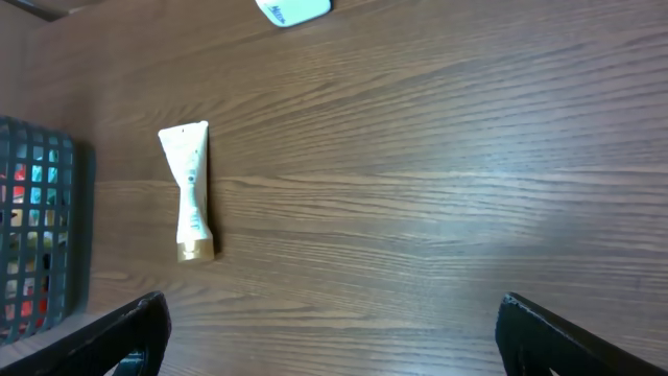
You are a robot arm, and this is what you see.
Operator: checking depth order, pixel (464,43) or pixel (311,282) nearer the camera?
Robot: pixel (464,43)
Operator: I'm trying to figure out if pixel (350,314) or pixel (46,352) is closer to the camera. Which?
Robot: pixel (46,352)
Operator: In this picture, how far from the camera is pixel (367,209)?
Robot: around 399 mm
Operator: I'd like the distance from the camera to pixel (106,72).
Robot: around 663 mm
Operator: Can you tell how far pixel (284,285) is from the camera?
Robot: around 441 mm
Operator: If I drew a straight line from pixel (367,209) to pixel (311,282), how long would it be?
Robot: around 118 mm
